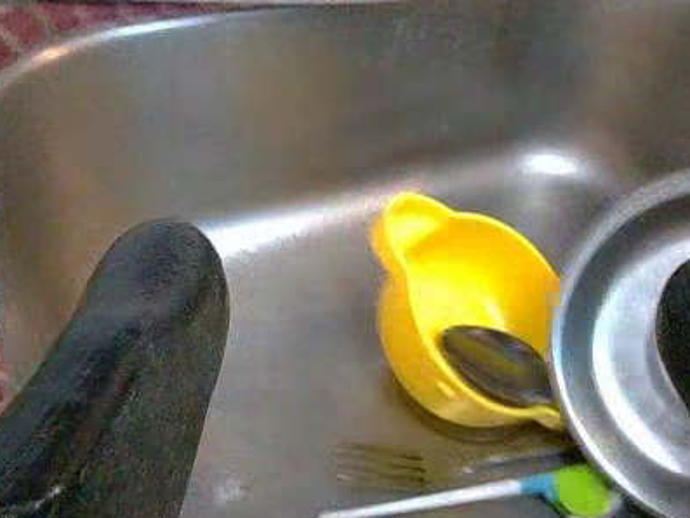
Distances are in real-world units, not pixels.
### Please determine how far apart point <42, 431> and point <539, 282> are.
About 0.330 m.

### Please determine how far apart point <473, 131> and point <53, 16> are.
About 0.273 m.

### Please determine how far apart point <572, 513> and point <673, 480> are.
About 0.050 m.

